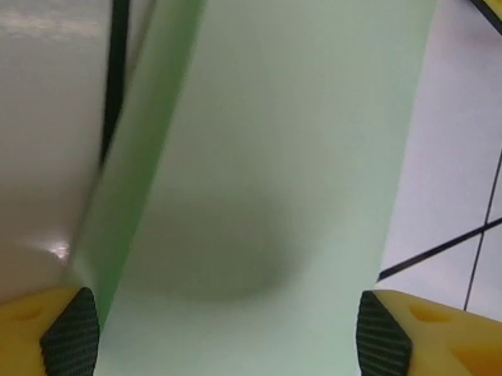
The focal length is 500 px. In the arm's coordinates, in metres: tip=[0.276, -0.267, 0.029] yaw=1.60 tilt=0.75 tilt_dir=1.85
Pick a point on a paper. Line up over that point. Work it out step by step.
Paper: pixel (305, 75)
Spot straight below the gripper: (163, 267)
Gap right in the image ≈ 0.044 m
Gap up in the image ≈ 0.037 m
Image right, in the arm's axes = (cos(yaw), sin(yaw)) = (cos(1.60), sin(1.60)) = (-0.029, 1.000)
Image up, in the arm's axes = (-sin(yaw), cos(yaw)) = (-1.000, -0.029)
Move = gap right × image right + gap up × image up = 0.044 × (-0.029, 1.000) + 0.037 × (-1.000, -0.029) = (-0.038, 0.043) m
New position = tip + move = (0.276, -0.267) + (-0.038, 0.043) = (0.238, -0.224) m
Distance to move = √((-0.038)² + 0.043²) = 0.057 m
Lined up already (within 0.02 m)? 0.057 ≥ 0.02, so no
